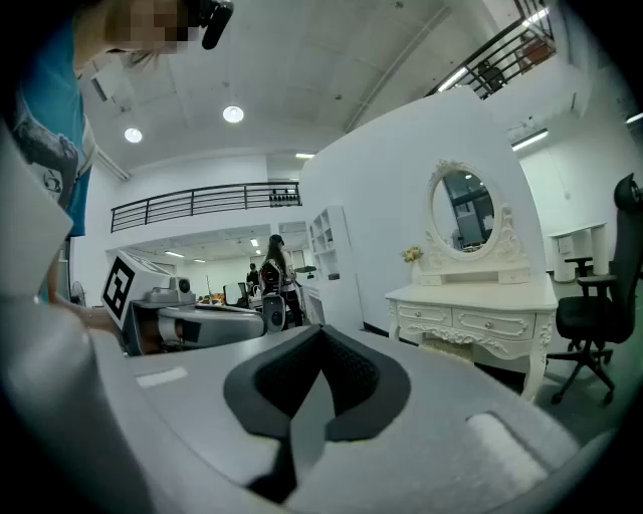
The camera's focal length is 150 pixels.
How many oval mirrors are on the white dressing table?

One

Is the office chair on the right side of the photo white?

No, the office chair on the right is black.

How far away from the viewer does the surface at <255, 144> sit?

approximately 3.7 m

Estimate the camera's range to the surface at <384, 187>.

approximately 1.4 m

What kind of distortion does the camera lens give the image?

Wide-angle fisheye distortion with dark corners

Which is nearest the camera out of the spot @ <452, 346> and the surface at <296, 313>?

the spot @ <452, 346>

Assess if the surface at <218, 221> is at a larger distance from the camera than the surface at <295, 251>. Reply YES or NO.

NO

